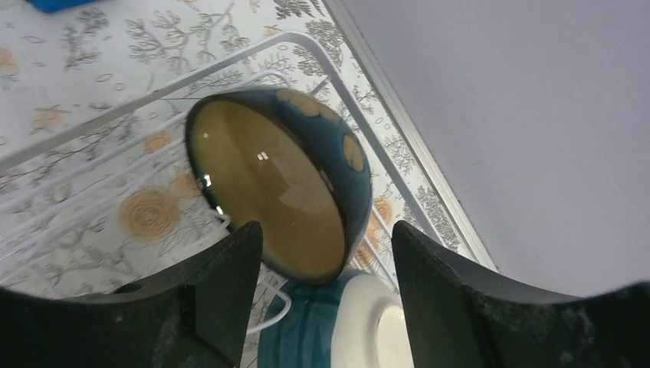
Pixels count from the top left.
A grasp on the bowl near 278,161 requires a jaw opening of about 4.1 in.
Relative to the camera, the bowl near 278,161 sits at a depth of 8.5 in.
